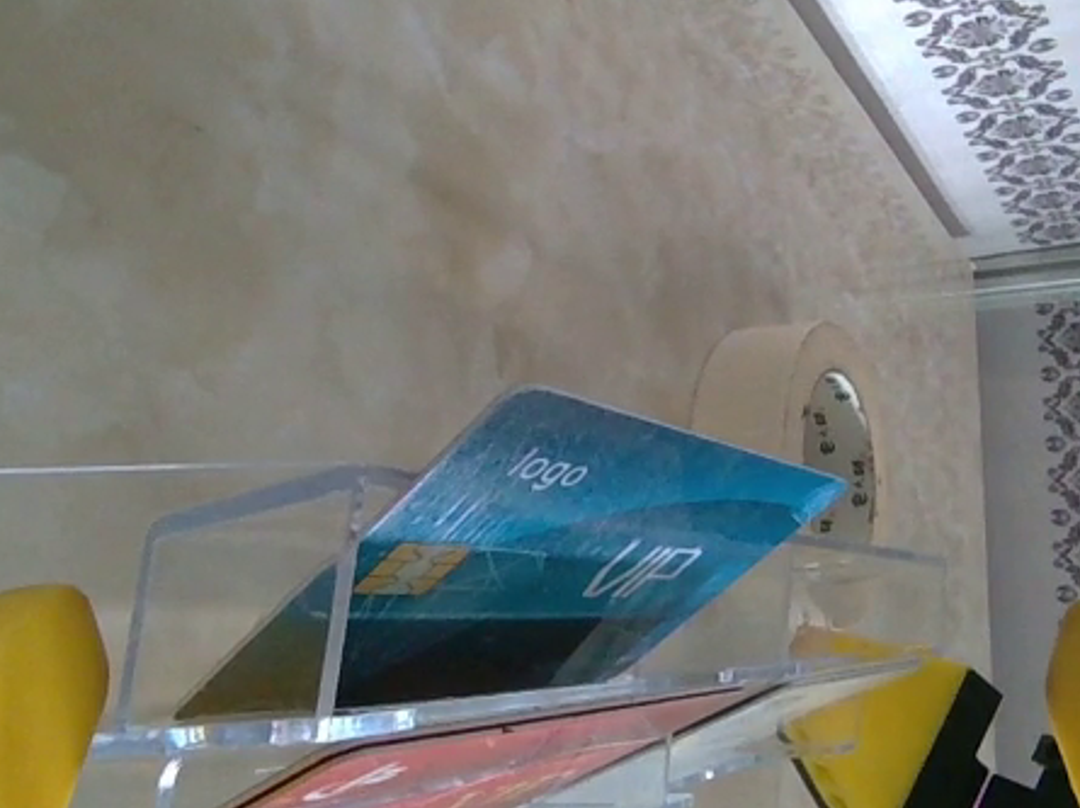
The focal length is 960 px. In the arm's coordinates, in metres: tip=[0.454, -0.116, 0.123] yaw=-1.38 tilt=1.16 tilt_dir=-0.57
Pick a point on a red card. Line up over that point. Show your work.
Red card: pixel (442, 794)
Where the gripper would land: (418, 635)
Offset right in the image ≈ 0.021 m
Offset up in the image ≈ -0.021 m
Image right, in the arm's axes = (cos(yaw), sin(yaw)) = (cos(-1.38), sin(-1.38)) = (0.190, -0.982)
Image up, in the arm's axes = (-sin(yaw), cos(yaw)) = (0.982, 0.190)
Move = offset right × image right + offset up × image up = 0.021 × (0.190, -0.982) + (-0.021) × (0.982, 0.190) = (-0.017, -0.025) m
New position = tip + move = (0.454, -0.116) + (-0.017, -0.025) = (0.437, -0.141) m
Length of the move = √((-0.017)² + (-0.025)²) = 0.030 m
Lined up to begin with (within 0.02 m)? 0.030 ≥ 0.02, so no
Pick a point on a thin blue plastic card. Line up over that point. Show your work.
Thin blue plastic card: pixel (559, 544)
Where the gripper would land: (418, 635)
Offset right in the image ≈ 0.011 m
Offset up in the image ≈ 0.010 m
Image right, in the arm's axes = (cos(yaw), sin(yaw)) = (cos(-1.38), sin(-1.38)) = (0.190, -0.982)
Image up, in the arm's axes = (-sin(yaw), cos(yaw)) = (0.982, 0.190)
Move = offset right × image right + offset up × image up = 0.011 × (0.190, -0.982) + 0.010 × (0.982, 0.190) = (0.012, -0.009) m
New position = tip + move = (0.454, -0.116) + (0.012, -0.009) = (0.466, -0.125) m
Length of the move = √(0.012² + (-0.009)²) = 0.015 m
Lined up to begin with (within 0.02 m)? 0.015 < 0.02, so yes
